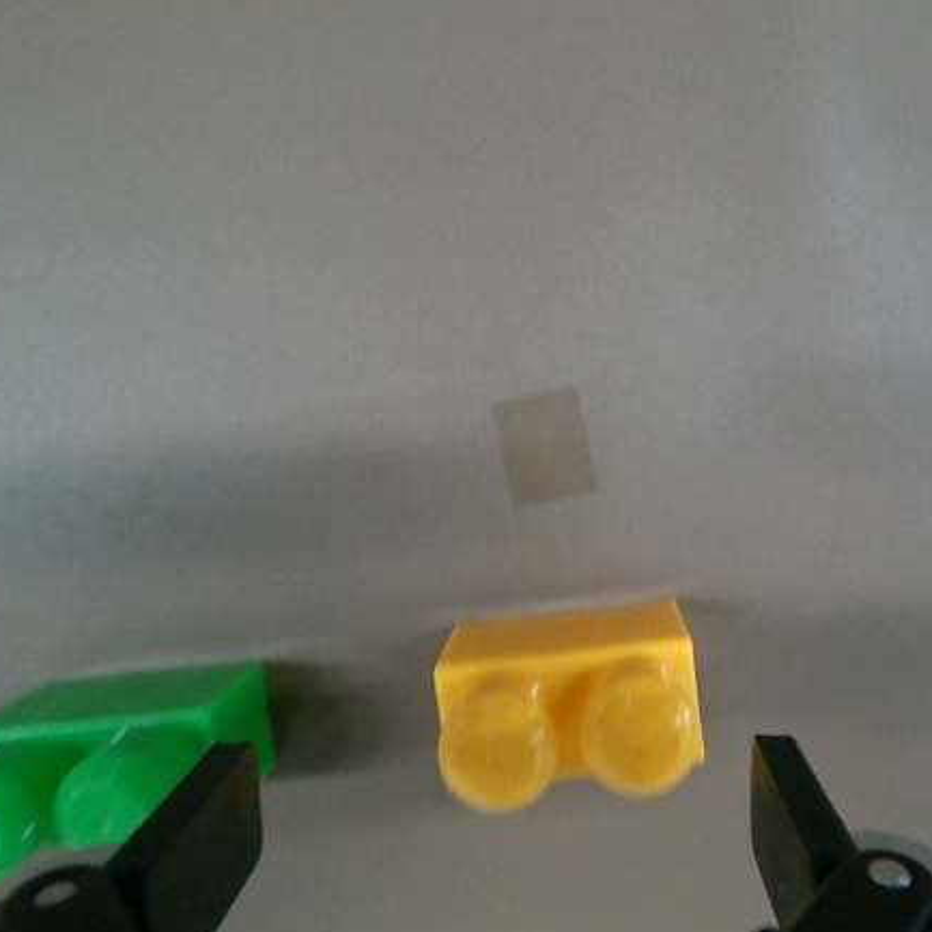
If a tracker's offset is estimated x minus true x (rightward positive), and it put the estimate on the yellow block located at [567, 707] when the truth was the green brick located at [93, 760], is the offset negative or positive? Positive
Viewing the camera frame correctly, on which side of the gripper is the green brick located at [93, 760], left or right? Left
